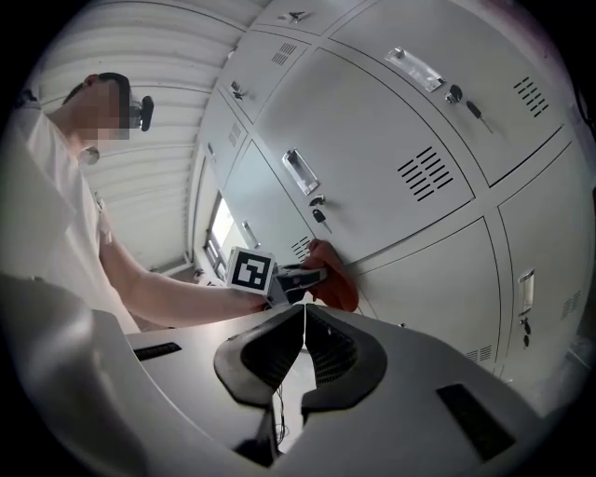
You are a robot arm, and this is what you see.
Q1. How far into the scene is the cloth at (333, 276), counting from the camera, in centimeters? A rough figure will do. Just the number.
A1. 27

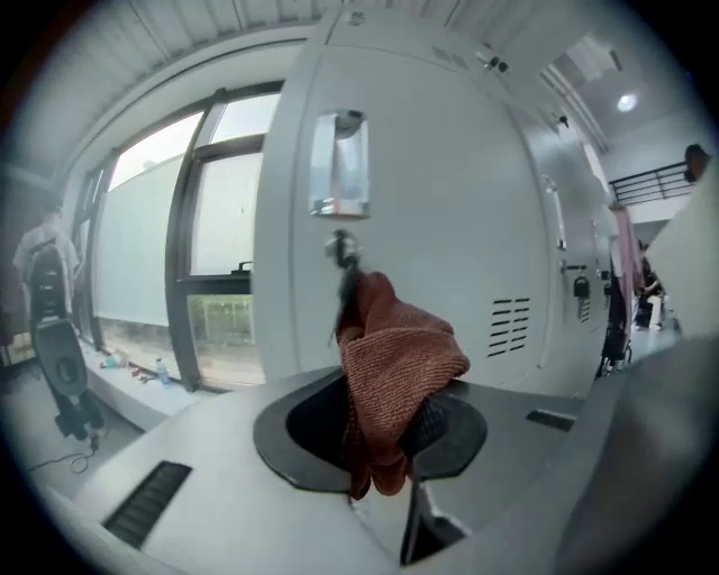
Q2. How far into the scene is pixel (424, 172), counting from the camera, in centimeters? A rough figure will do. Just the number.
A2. 12

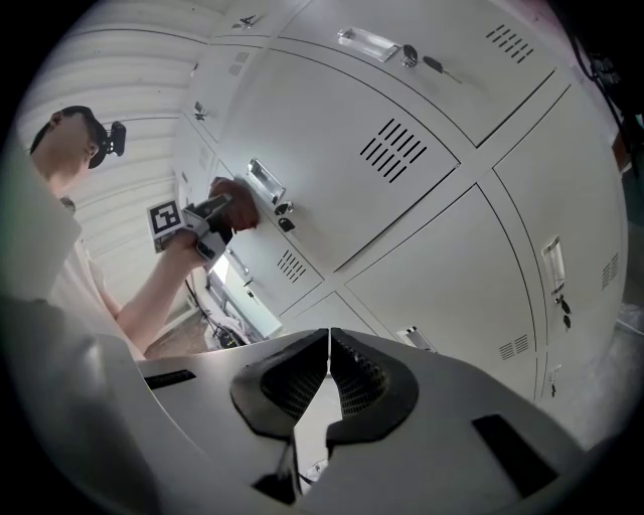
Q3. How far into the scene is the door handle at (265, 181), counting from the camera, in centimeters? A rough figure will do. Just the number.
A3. 27

